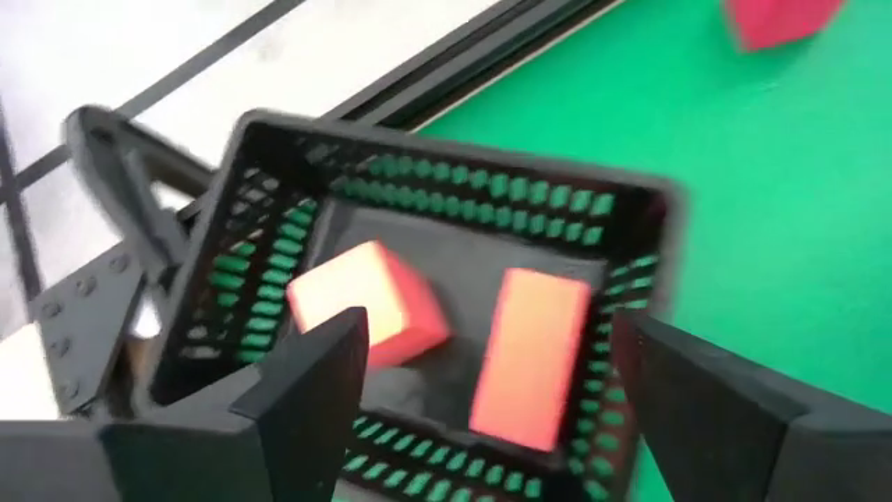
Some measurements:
Say the move that gets the fingers lined up with the red bar block at (775,21).
Move the gripper 11.7 centimeters to the right and 8.2 centimeters up.
How much does the wrist need to advance for the fingertips to be even with the red bar block at (775,21)?
Roughly 9.9 centimeters.
